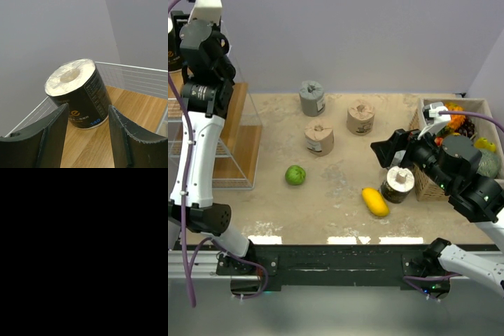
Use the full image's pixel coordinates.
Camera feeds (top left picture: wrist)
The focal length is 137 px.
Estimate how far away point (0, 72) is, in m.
0.279
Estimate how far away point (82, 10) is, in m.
0.382
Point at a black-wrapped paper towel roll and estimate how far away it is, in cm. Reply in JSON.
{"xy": [77, 94], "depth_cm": 21.3}
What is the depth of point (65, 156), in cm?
24.3
